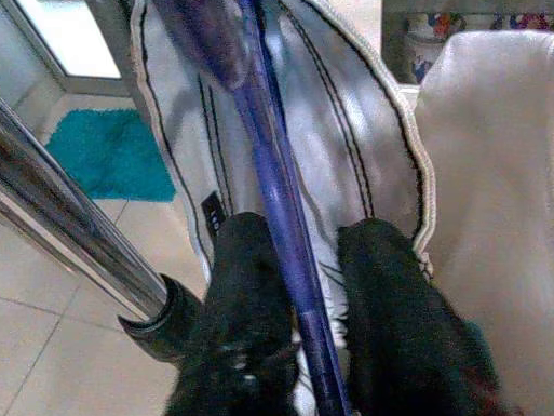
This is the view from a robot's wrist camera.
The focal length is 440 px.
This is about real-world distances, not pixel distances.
The distance of the spot at (359, 156) from the spot at (392, 290) is about 5.0 centimeters.
The distance between the camera and the spot at (382, 304) comes out to 6.7 centimeters.
The spot at (515, 15) is farther from the camera than the spot at (392, 290) by 49.2 centimeters.
Relative to the camera, the spot at (27, 402) sits at a depth of 93.2 centimeters.
In this photo, of the spot at (174, 347) and the spot at (359, 156), the more distant one is the spot at (174, 347).
